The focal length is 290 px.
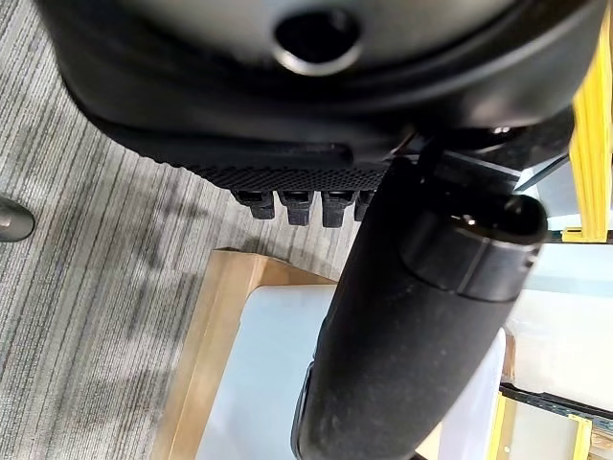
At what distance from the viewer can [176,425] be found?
513 mm

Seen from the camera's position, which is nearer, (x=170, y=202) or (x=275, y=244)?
(x=170, y=202)

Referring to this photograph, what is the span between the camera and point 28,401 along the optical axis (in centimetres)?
41.9

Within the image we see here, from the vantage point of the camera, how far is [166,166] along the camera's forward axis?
532mm

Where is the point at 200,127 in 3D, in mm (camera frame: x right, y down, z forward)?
(-24, -23, 58)

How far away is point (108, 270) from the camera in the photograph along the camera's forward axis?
48.1 cm

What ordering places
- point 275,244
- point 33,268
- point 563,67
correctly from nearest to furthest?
point 563,67
point 33,268
point 275,244

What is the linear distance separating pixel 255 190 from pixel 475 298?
93 mm

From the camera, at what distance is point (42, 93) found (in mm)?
419

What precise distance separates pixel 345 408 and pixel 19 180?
55.5 cm

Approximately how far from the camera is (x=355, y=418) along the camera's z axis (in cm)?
8.6

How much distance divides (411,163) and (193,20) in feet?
0.16

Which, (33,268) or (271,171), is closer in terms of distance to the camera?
(271,171)

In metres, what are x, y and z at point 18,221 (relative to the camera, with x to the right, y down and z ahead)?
(-0.415, -0.028, 0.396)

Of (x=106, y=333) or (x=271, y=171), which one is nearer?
(x=271, y=171)

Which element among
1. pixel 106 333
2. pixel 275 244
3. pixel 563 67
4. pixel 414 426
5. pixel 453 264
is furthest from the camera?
pixel 275 244

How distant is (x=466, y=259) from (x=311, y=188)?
0.235ft

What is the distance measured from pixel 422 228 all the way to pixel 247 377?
42.7 cm

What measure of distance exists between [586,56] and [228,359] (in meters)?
0.51

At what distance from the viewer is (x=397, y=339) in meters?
0.07

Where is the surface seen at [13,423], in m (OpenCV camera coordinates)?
(-0.444, 0.262, 0.407)

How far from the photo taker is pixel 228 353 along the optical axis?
470mm

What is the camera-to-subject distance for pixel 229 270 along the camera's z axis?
53.7 cm
